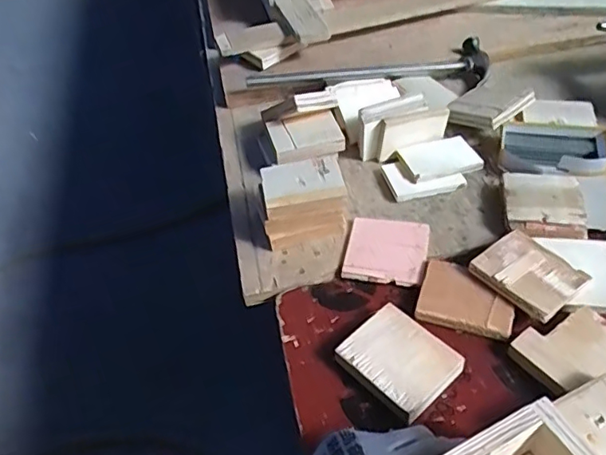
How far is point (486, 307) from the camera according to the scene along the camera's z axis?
54.0 cm

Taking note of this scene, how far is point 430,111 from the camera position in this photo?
2.303 ft

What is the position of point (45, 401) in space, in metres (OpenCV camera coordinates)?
(-0.599, 0.404, 1.288)

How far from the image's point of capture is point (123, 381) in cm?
130.1

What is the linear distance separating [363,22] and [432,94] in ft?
0.603

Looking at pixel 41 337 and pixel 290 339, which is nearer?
pixel 290 339

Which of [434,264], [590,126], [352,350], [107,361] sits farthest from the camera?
[107,361]

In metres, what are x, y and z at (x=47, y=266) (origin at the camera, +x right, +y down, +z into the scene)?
(-0.614, 0.093, 1.326)

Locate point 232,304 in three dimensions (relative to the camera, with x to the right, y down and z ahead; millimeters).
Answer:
(-163, 178, 1279)

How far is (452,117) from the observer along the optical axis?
721 mm

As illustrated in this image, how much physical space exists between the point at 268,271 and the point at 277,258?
0.068ft

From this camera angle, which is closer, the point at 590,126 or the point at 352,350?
the point at 352,350

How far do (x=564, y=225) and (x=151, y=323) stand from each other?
967mm

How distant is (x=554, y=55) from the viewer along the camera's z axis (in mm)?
841

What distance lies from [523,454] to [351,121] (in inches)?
18.68

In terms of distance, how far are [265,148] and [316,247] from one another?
0.173 metres

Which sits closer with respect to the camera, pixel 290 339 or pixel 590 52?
pixel 290 339

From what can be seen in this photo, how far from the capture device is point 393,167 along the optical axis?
2.316 ft

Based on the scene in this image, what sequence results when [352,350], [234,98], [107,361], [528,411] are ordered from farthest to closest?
1. [107,361]
2. [234,98]
3. [352,350]
4. [528,411]

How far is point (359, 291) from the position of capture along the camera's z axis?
0.585 meters

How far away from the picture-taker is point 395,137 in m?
0.702

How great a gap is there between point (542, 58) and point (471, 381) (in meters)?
0.556

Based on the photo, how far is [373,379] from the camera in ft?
1.622
